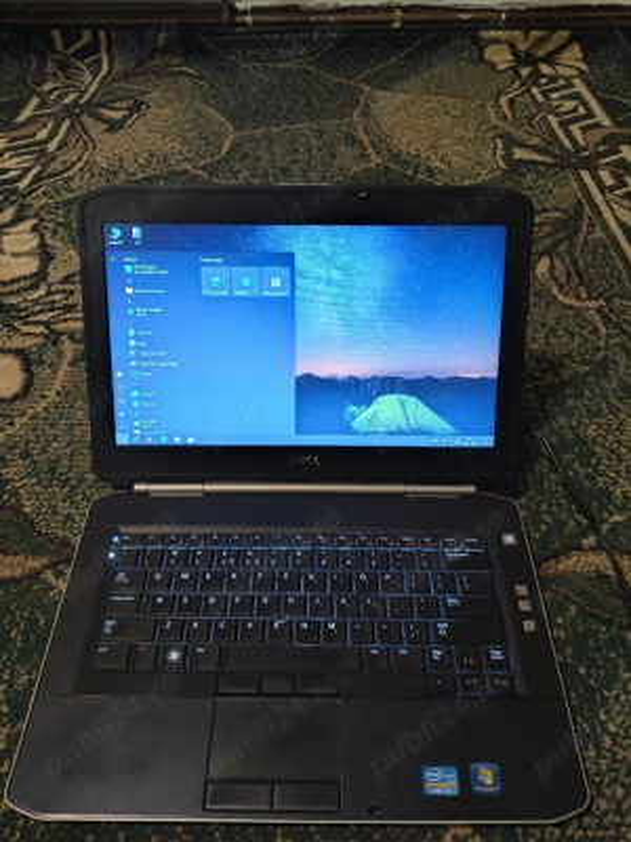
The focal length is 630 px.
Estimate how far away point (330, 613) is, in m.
0.450
